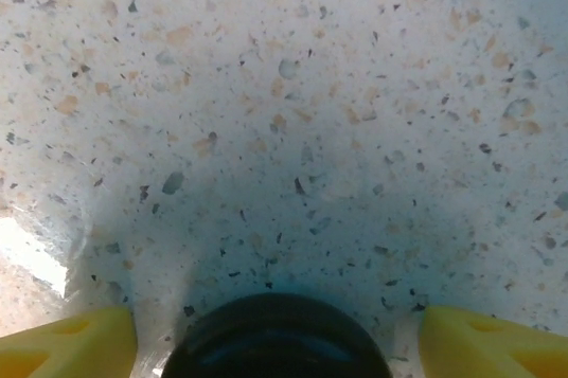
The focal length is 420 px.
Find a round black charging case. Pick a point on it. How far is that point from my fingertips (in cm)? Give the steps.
Where the fingertips would meet: at (274, 325), depth ≈ 9.3 cm
Round black charging case: at (278, 360), depth ≈ 7.5 cm
Ahead = object depth − fingertip depth = 7.5 − 9.3 = -1.8 cm
Right of the fingertips ≈ 0.0 cm
Down from the fingertips ≈ 0.0 cm
Total distance = √(ahead² + right² + down²) = √((-1.8)² + 0.0² + 0.0²) = 1.8 cm
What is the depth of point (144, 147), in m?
0.09
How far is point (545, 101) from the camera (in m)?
0.09
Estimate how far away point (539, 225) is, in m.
0.09
